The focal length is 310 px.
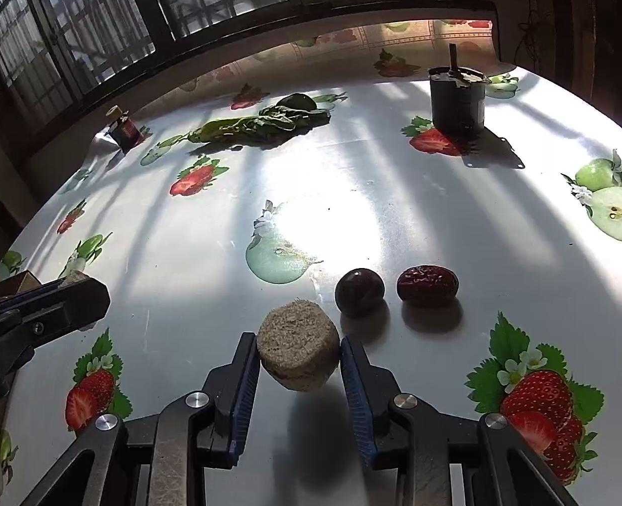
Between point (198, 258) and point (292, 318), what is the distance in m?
0.137

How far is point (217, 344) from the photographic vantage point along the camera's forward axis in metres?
0.168

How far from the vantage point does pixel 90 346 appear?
0.616ft

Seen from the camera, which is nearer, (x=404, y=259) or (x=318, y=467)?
(x=318, y=467)

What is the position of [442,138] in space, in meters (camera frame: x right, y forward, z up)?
(0.129, 0.267, 0.113)

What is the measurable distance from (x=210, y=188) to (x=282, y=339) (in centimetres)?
23.0

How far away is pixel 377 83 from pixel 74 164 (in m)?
1.731

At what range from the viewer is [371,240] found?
7.74 inches

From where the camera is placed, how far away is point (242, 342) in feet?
0.360

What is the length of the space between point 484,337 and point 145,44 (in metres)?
1.611

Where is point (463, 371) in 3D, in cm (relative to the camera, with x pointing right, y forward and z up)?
(7.2, 12.4, -5.5)

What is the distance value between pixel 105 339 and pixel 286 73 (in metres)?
0.501

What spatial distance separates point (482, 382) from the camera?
4.64 inches

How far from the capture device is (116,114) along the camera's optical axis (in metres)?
0.501

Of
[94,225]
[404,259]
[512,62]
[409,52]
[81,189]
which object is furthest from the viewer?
[512,62]

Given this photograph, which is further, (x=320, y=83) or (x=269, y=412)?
(x=320, y=83)

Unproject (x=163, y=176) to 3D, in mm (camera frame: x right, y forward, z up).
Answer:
(-191, 361, 102)

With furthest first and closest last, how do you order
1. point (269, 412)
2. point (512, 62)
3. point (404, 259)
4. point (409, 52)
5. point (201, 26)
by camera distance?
point (201, 26), point (512, 62), point (409, 52), point (404, 259), point (269, 412)

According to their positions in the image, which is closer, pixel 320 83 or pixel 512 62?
pixel 320 83

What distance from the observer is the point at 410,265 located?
17.5 centimetres

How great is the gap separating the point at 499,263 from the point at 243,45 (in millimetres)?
1188

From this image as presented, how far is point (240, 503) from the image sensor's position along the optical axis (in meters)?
0.103

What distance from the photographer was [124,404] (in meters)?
0.150
